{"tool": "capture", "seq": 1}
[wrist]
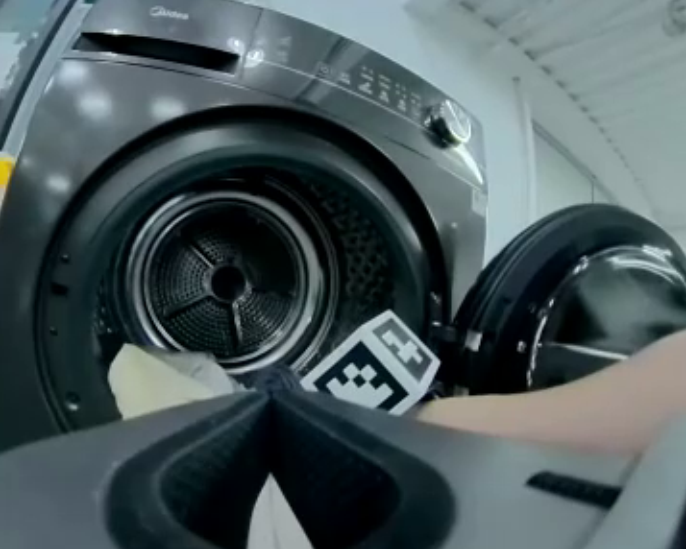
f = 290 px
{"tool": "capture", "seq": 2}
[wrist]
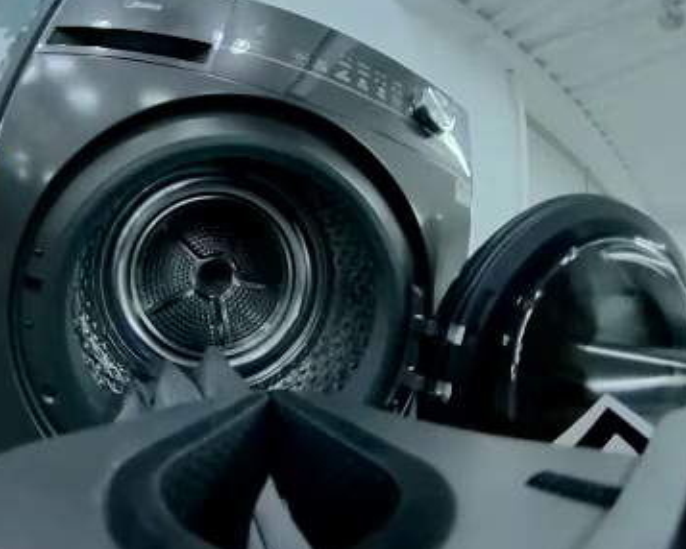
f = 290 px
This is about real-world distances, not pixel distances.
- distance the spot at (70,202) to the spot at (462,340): 43.5 cm
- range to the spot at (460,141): 41.0 cm
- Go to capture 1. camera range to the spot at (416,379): 20.6 cm
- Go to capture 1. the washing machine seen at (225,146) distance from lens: 25.4 cm
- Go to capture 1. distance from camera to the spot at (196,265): 66.6 cm
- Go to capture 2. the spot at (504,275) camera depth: 33.2 cm
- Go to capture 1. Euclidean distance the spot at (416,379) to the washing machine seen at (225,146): 26.5 cm
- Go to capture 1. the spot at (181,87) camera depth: 21.6 cm
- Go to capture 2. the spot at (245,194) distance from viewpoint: 69.0 cm
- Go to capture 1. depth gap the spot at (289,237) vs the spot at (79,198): 57.4 cm
